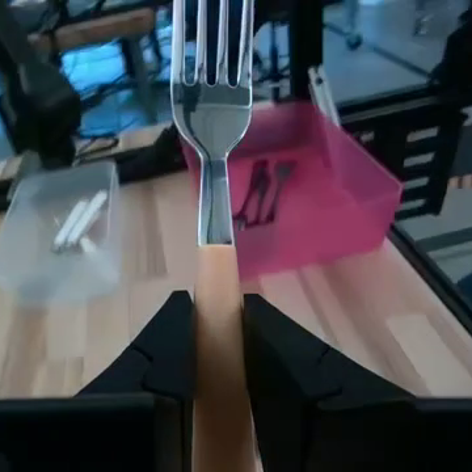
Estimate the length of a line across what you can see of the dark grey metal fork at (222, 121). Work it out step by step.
Physical size: about 2.1 cm
Edges: (175, 121), (250, 122)
Size in pixels = sqrt((250 - 175)^2 + (122 - 121)^2) = 75 px
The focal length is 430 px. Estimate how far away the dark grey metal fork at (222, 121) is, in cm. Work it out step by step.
Depth = focal length * physical size / size in pixels = 430 * 2.1 / 75 = 12.0 cm
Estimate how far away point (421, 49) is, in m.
2.94
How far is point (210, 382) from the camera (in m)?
0.09
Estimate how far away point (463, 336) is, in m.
0.33
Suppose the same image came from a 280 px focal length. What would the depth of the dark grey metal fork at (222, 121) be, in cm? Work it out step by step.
Depth = focal length * physical size / size in pixels = 280 * 2.1 / 75 = 7.8 cm
